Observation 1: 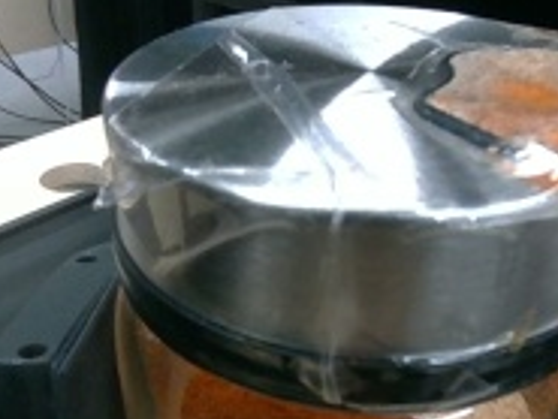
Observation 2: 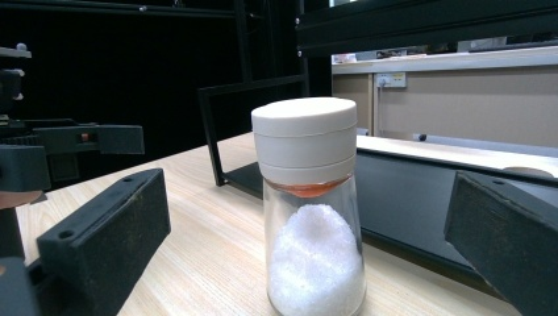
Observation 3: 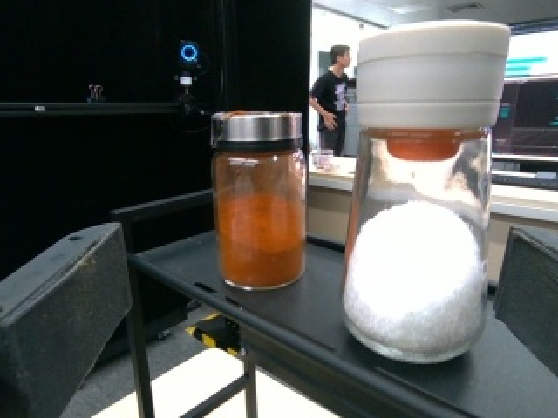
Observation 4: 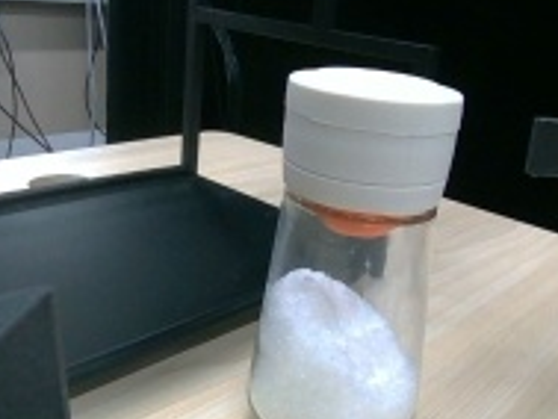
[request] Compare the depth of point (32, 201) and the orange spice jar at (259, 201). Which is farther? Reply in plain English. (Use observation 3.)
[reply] It would be point (32, 201).
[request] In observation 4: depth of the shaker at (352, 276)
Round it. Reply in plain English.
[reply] About 21cm.
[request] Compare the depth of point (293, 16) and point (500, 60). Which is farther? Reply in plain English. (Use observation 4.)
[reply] Looks like point (293, 16).
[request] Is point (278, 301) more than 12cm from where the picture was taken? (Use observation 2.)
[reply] yes
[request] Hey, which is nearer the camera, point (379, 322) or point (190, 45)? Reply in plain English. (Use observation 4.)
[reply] Point (379, 322) sits closer.
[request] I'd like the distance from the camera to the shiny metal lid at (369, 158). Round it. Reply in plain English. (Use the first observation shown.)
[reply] Looks like 6cm.
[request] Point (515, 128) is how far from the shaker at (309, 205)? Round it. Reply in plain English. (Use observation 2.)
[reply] About 160cm, straight-line.
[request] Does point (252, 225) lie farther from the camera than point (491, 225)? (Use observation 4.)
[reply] no
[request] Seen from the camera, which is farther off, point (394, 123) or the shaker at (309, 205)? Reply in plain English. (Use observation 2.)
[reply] That's point (394, 123).
